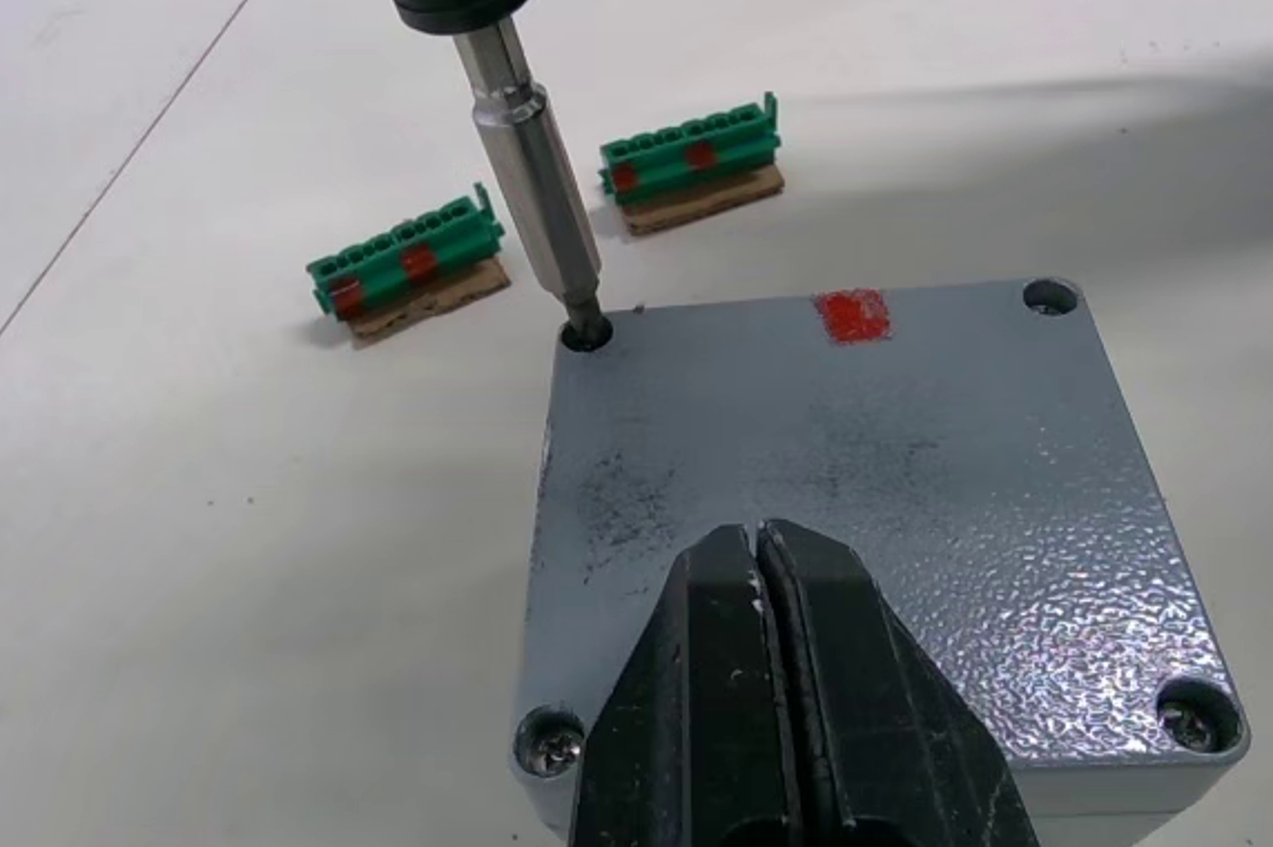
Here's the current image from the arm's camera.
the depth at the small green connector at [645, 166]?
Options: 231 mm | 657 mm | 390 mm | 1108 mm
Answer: 231 mm
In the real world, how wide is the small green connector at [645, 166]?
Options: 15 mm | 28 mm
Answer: 15 mm
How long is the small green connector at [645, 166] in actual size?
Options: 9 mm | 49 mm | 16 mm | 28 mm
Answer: 49 mm
